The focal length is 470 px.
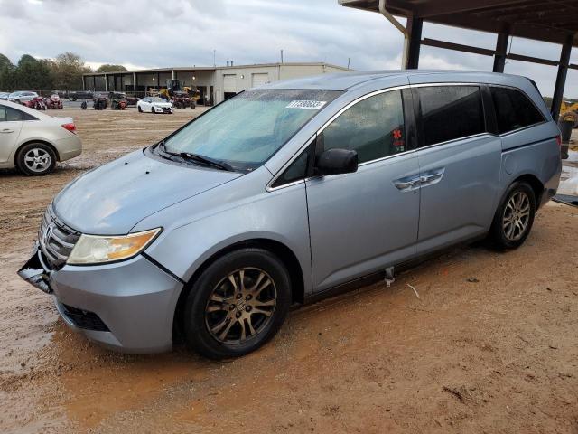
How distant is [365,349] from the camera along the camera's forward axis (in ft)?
10.3

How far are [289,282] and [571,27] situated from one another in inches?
477

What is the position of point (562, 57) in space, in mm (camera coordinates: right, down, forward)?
(7378, -4305, 12812)

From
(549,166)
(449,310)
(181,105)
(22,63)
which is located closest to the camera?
(449,310)

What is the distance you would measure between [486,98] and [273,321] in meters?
2.89

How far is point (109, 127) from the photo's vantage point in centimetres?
2117

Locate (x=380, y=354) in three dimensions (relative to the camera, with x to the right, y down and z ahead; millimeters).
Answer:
(594, 893, 3076)

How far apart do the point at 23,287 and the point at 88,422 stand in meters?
2.08

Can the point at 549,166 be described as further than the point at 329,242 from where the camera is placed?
Yes

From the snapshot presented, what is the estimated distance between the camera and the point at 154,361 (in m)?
3.02

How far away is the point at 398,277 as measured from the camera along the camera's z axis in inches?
169

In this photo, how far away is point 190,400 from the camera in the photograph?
104 inches

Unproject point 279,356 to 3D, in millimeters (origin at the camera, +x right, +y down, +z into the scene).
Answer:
(-61, 899, 3057)

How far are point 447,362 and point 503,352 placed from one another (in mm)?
416

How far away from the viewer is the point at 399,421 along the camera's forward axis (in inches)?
97.2

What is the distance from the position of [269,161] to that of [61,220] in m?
1.33

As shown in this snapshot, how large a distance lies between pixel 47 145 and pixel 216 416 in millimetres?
7963

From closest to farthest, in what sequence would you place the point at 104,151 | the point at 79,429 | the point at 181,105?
the point at 79,429
the point at 104,151
the point at 181,105

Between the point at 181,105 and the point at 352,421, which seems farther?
the point at 181,105

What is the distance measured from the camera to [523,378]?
282 cm

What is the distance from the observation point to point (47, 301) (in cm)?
382

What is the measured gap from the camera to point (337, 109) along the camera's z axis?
10.8 ft

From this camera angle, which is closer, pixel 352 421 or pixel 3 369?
pixel 352 421
